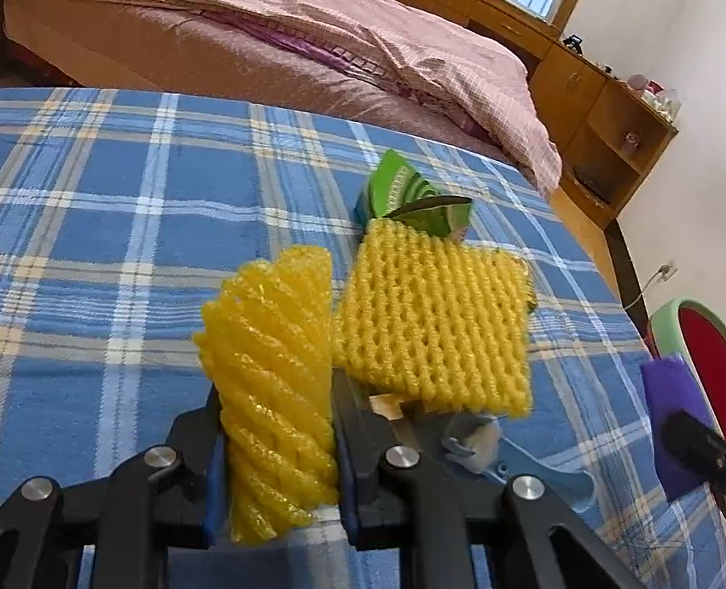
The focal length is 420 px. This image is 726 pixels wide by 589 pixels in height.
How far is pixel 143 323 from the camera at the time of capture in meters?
0.140

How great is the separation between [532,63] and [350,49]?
245.6 cm

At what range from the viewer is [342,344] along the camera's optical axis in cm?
15.4

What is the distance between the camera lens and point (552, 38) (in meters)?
2.333

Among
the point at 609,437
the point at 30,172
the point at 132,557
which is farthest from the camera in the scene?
the point at 609,437

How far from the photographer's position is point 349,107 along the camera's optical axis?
76.4 cm

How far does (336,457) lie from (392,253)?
0.109 meters

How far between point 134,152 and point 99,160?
2.3cm

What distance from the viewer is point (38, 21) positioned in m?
0.806

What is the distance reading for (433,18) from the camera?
1748 millimetres

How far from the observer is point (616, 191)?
2284 mm

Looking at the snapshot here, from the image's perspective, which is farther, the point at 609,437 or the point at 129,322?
the point at 609,437

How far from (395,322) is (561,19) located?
11.684ft

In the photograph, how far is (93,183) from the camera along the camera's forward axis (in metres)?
0.174

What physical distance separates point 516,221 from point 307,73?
0.619 m

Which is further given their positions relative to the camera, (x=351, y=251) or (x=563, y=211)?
(x=563, y=211)

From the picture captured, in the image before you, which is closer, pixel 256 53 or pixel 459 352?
pixel 459 352

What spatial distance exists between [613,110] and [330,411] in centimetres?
286.4

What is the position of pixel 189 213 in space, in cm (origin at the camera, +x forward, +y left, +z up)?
(18.8, 8.4, 4.0)

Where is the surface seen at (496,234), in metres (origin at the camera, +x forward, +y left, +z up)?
(0.297, -0.100, 0.042)

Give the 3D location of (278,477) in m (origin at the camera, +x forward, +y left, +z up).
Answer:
(0.078, 0.016, -0.037)

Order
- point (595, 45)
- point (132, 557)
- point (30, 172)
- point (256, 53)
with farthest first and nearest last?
point (595, 45), point (256, 53), point (30, 172), point (132, 557)

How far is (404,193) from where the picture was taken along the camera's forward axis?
0.724ft
